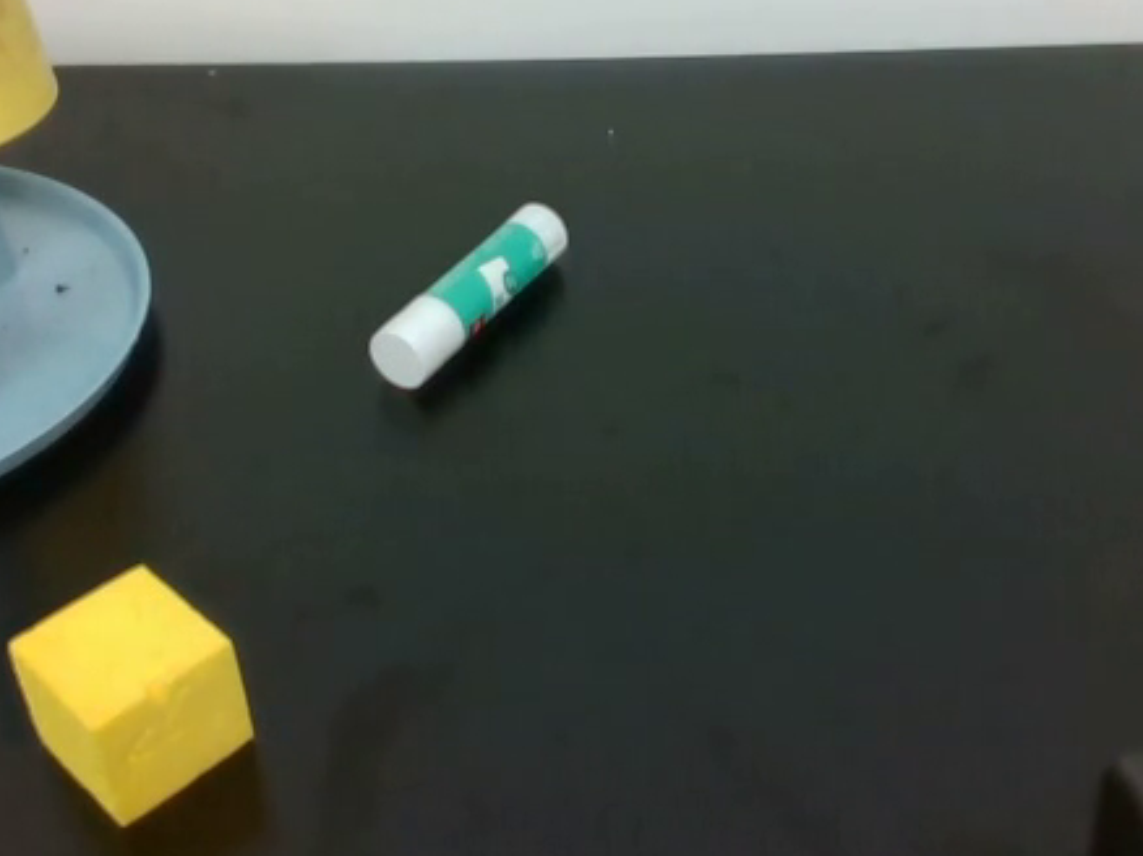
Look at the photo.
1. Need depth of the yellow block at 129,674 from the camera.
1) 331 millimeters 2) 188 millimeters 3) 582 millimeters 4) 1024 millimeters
1)
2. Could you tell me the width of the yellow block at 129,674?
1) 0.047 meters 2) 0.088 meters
1)
